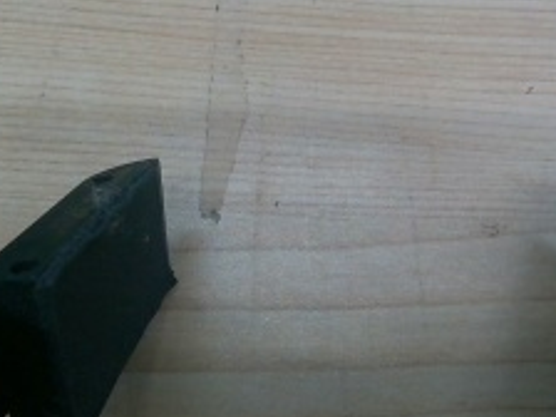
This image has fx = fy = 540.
Question: Which is the closer of the two, point (224, 58) or point (197, 371)?
Answer: The closer one is point (197, 371).

Question: Find the distance between point (373, 23) and point (510, 323). [centimeters] Round it.
Answer: About 8 cm, straight-line.

Question: In three-dimensional space, how far apart are point (224, 58) and point (383, 224), in centimeters? Round it.
Answer: Straight line: 5 cm.

Question: Camera distance of point (373, 23), in centimeters? Round it.
Answer: Point (373, 23) sits about 13 cm away.

Question: If I drew a straight line from point (512, 361) to point (197, 371), how long would it be, in centimeters? Round it.
Answer: Close to 6 cm.

